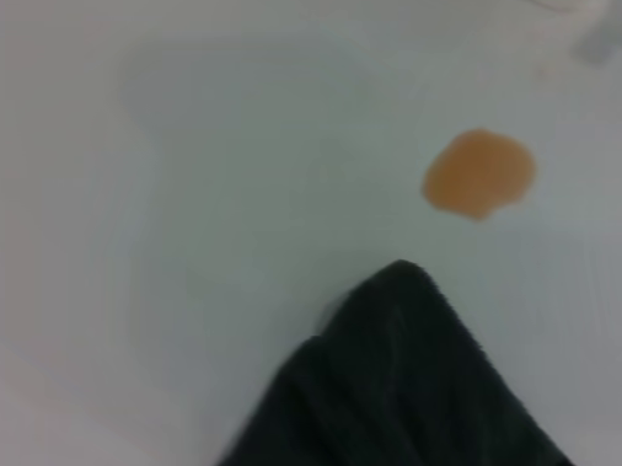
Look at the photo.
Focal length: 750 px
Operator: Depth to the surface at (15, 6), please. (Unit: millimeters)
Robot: 315 millimeters.
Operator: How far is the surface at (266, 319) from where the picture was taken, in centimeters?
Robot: 27.0 centimeters.
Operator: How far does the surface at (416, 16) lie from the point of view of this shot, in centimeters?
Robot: 35.9 centimeters.
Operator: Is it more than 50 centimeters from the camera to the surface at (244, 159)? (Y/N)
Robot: N.
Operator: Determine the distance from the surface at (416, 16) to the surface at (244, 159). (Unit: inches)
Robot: 4.8 inches.
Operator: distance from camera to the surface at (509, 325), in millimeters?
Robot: 288 millimeters.
